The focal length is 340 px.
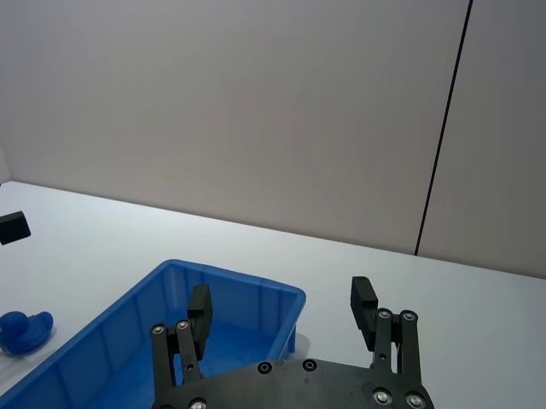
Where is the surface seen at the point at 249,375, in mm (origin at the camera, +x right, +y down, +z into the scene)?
(-7, 52, 102)

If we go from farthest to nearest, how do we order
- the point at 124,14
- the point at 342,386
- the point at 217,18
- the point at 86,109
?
the point at 86,109 > the point at 124,14 > the point at 217,18 > the point at 342,386

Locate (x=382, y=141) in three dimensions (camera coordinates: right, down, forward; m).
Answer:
(0.172, -0.097, 0.516)

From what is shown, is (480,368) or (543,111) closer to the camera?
(480,368)

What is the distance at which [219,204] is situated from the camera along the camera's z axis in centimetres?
66.5

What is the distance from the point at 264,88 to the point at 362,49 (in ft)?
0.534

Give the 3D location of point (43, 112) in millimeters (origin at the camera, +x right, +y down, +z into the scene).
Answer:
(-506, -205, 741)

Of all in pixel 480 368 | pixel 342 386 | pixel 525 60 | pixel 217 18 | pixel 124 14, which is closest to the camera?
pixel 342 386

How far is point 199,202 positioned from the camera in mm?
681

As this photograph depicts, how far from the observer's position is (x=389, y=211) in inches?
21.77

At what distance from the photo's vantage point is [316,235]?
2.026ft

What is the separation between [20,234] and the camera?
232 millimetres

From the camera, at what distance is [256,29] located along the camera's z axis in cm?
52.5

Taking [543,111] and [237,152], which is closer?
[543,111]

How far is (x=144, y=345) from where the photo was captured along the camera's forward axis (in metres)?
0.371

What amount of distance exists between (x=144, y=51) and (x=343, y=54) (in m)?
0.359

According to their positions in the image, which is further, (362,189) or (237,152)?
(237,152)

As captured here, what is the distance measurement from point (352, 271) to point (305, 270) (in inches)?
2.82

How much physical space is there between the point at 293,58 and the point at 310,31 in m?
0.046

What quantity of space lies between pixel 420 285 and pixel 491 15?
1.192ft

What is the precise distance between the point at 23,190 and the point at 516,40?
3.205ft

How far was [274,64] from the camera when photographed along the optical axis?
534mm

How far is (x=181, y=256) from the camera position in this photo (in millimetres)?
548
